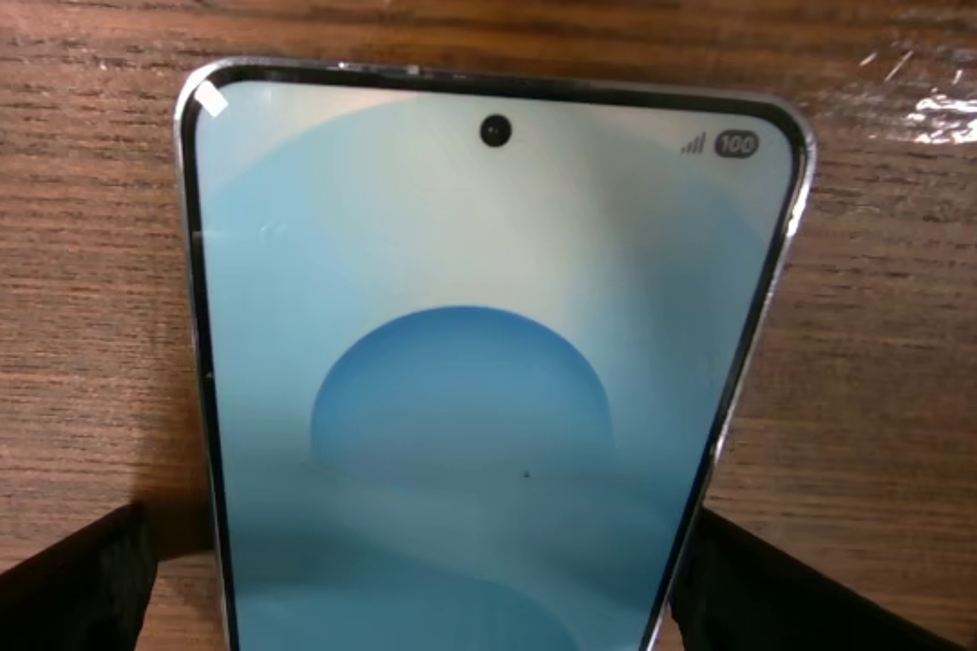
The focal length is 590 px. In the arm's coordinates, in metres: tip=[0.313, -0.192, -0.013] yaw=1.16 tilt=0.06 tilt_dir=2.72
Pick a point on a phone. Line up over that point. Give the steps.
Phone: pixel (485, 245)
Where the gripper would land: (411, 535)
Gap right in the image ≈ 0.009 m
Gap up in the image ≈ 0.050 m
Image right, in the arm's axes = (cos(yaw), sin(yaw)) = (cos(1.16), sin(1.16)) = (0.399, 0.917)
Image up, in the arm's axes = (-sin(yaw), cos(yaw)) = (-0.917, 0.399)
Move = gap right × image right + gap up × image up = 0.009 × (0.399, 0.917) + 0.050 × (-0.917, 0.399) = (-0.042, 0.028) m
New position = tip + move = (0.313, -0.192) + (-0.042, 0.028) = (0.271, -0.164) m
Distance to move = √((-0.042)² + 0.028²) = 0.050 m
Lined up before the move (within 0.02 m)? 0.050 ≥ 0.02, so no
